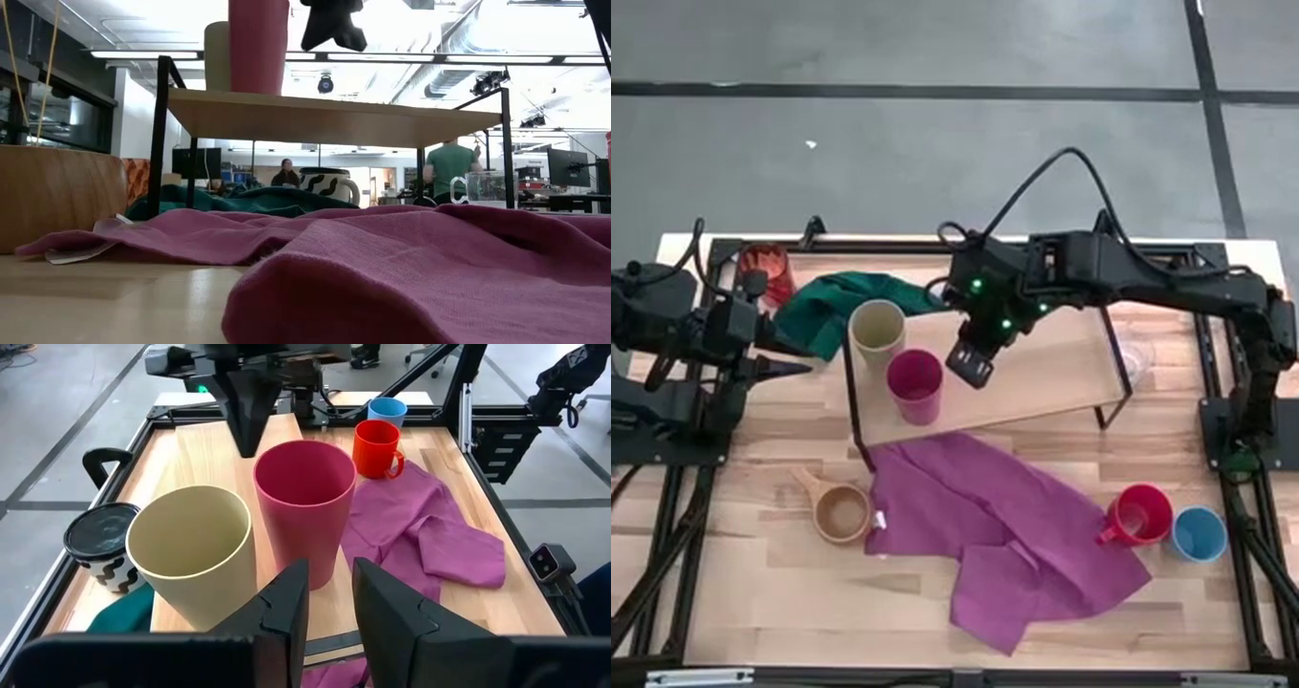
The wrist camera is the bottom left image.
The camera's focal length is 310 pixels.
lateral gap to the striped mug seen at (103, 543): 279 mm to the left
fingertips to the striped mug seen at (103, 543) along approach axis: 270 mm
